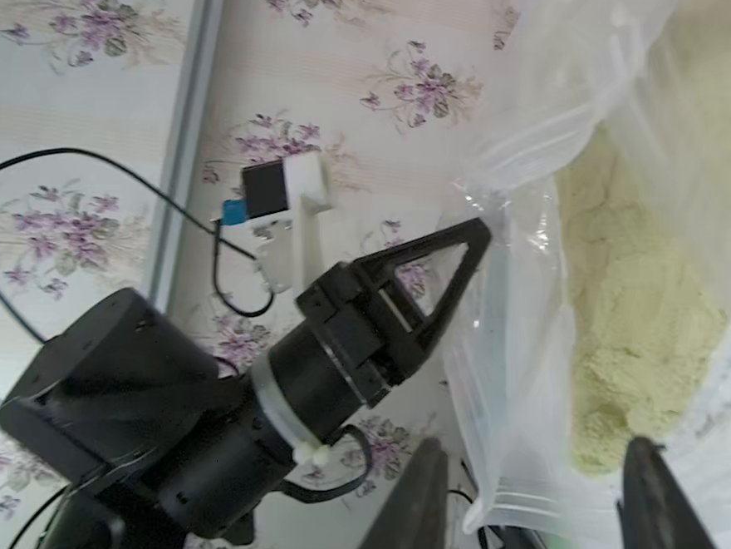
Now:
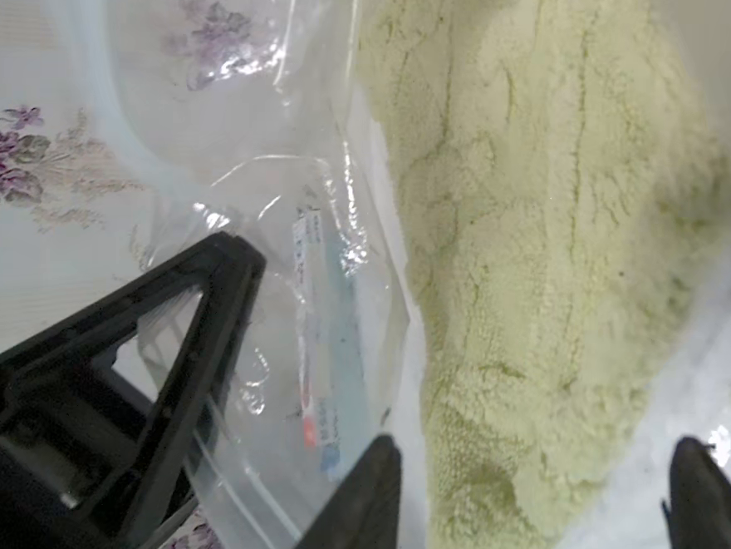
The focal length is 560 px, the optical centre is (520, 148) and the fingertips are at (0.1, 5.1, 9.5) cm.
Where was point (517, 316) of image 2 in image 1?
[641, 321]
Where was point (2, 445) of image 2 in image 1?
[381, 294]
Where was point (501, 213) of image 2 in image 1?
[638, 256]
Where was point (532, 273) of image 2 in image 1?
[655, 297]
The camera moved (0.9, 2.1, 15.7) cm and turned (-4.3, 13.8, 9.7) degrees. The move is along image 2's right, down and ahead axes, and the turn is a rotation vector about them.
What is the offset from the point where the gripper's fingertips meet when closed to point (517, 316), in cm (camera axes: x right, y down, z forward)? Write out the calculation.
Same point in image 1: (641, 321)
Lens distortion: small, but non-square pixels can throw off triangulation
Depth by eye ≈ 17.2 cm
Right of the camera ≈ -0.1 cm
Down from the camera ≈ 4.8 cm
From the fingertips = (right, down, depth) − fingertips = (-0.1, 4.8, 17.2) − (0.1, 5.1, 9.5) = (-0.2, -0.3, 7.7) cm
Between the fingers? no
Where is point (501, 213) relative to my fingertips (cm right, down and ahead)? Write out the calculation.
Same point in image 1: (638, 256)
Lens distortion: small, but non-square pixels can throw off triangulation
Depth by eye ≈ 18.1 cm
Right of the camera = (x − centre x) × depth / focal length = (501 − 520) × 18.1 / 560 = -0.6 cm
Down from the camera = (y − centre y) × depth / focal length = (213 − 148) × 18.1 / 560 = 2.1 cm
From the fingertips = (right, down, depth) − fingertips = (-0.6, 2.1, 18.1) − (0.1, 5.1, 9.5) = (-0.7, -3.0, 8.6) cm
Between the fingers? no
